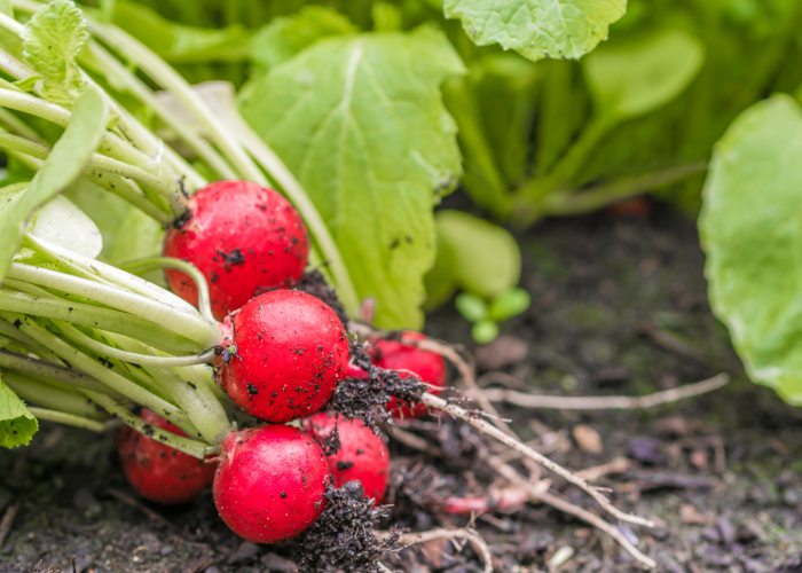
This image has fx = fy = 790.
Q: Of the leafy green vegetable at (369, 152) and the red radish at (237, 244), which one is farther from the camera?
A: the leafy green vegetable
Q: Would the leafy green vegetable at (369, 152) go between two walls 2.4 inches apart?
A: yes
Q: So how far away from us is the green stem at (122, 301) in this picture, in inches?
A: about 5.7 inches
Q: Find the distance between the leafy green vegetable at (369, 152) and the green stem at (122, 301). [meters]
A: about 0.073 meters
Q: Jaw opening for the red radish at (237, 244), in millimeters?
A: about 30 millimeters
